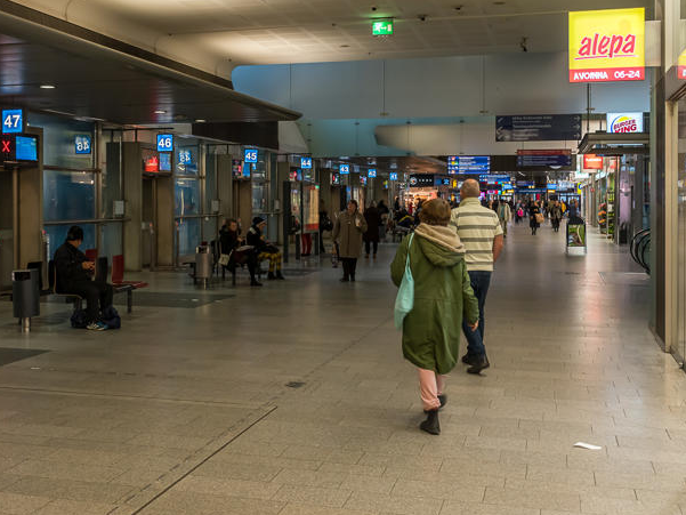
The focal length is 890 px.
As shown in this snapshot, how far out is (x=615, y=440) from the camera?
243 inches

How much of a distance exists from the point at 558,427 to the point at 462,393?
1.23 meters

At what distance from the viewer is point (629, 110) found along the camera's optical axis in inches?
946

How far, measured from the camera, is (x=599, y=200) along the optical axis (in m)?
53.1

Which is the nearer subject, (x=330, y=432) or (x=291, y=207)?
(x=330, y=432)

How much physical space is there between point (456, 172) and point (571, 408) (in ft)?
118

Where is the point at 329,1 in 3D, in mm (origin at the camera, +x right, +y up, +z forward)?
(-196, 3621, 12516)

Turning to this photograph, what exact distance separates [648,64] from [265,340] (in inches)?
213

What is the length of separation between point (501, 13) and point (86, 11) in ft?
20.0

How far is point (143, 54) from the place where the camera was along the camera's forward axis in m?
13.8

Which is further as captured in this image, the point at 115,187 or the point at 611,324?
the point at 115,187

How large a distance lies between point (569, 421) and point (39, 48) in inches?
267

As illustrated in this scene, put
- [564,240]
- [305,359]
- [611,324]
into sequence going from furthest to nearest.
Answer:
[564,240], [611,324], [305,359]

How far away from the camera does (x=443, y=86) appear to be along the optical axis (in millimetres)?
23545

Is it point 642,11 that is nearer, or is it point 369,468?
point 369,468

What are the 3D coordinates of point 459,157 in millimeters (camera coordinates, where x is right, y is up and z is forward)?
(4937, 4293, 38287)

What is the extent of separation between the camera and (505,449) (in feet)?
19.4

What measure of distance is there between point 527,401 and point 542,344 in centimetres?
303

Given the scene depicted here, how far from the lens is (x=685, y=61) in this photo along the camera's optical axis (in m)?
8.12

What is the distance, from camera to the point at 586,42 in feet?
36.3

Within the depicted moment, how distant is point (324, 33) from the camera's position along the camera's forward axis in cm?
1482

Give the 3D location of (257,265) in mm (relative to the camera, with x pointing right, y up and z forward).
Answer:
(-1716, -158, 17719)

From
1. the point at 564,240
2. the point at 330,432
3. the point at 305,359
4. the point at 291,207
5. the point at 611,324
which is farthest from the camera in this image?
the point at 564,240
